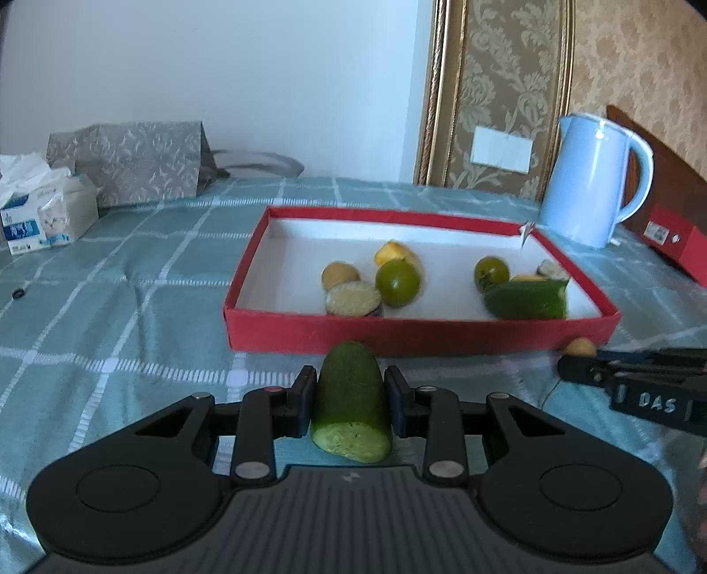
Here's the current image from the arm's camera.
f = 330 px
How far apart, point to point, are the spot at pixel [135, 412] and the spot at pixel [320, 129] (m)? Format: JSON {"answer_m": 0.710}
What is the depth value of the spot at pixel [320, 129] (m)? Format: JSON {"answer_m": 0.697}
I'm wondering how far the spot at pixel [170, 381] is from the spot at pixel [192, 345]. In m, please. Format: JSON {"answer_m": 0.034}
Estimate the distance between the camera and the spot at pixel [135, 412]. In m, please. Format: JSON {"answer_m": 0.146}
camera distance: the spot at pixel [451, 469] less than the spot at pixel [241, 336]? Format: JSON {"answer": true}
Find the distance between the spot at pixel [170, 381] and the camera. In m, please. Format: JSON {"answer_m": 0.172}
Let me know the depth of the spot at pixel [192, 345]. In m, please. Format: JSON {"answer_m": 0.201}
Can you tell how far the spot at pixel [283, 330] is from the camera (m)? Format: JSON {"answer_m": 0.190}
